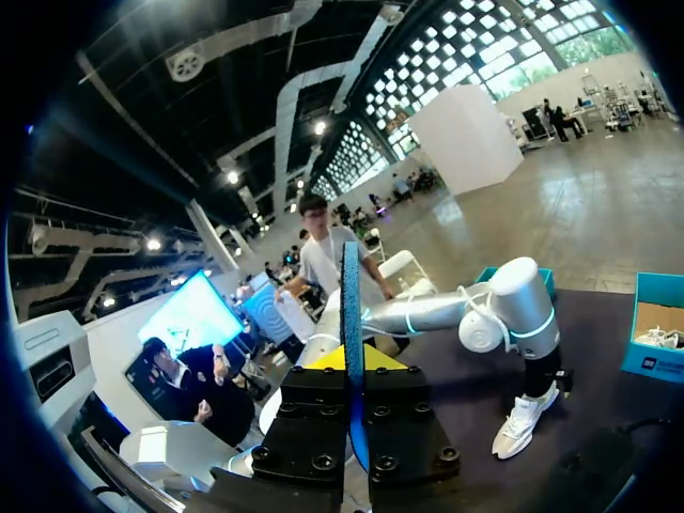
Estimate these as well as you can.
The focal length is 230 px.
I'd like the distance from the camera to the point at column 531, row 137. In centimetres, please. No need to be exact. 493
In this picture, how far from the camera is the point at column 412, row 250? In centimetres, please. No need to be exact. 456
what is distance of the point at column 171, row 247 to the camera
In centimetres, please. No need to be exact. 537
